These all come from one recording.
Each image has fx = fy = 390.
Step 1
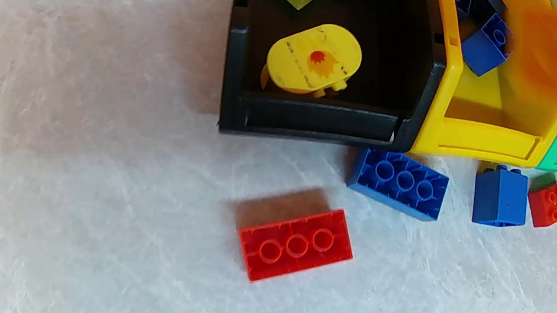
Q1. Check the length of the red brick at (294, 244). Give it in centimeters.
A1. 6.5 cm

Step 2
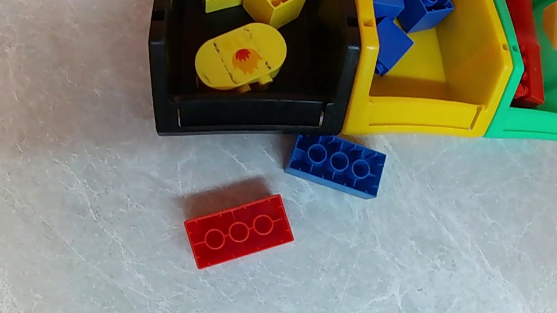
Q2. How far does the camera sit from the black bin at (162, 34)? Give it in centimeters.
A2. 20.0 cm

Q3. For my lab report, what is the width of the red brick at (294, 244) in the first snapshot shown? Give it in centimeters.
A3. 3.2 cm

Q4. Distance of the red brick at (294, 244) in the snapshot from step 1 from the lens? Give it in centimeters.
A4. 22.9 cm

